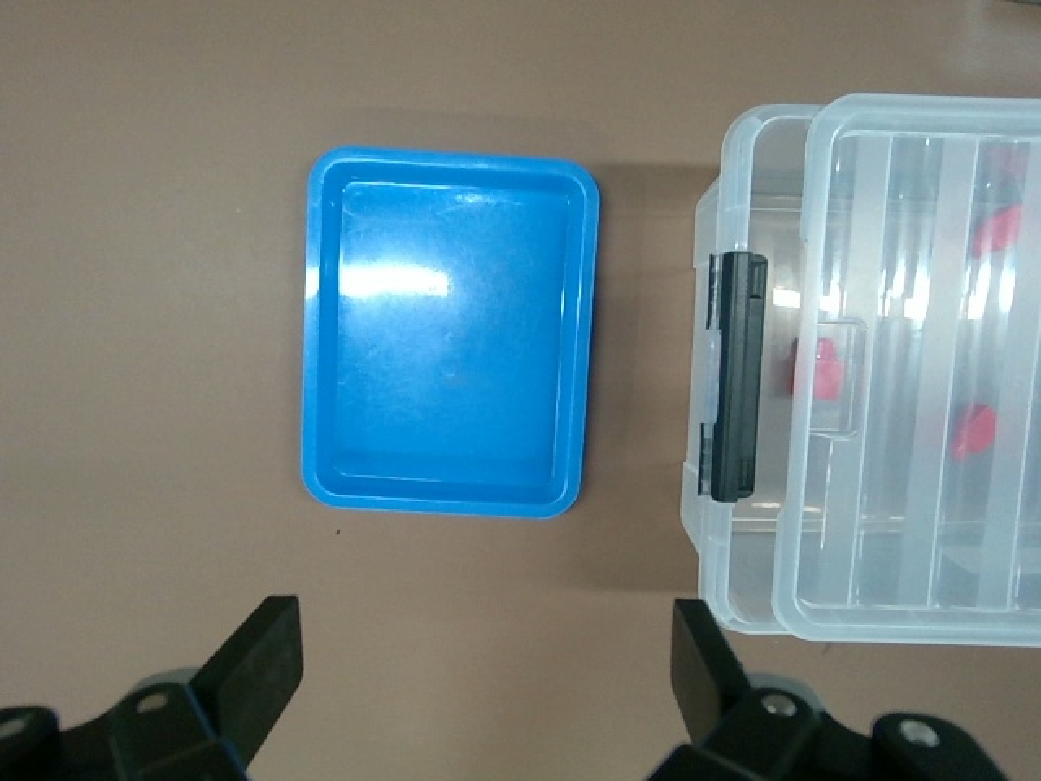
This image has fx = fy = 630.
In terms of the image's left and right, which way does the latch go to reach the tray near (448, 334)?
left
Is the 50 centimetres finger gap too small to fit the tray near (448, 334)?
nope
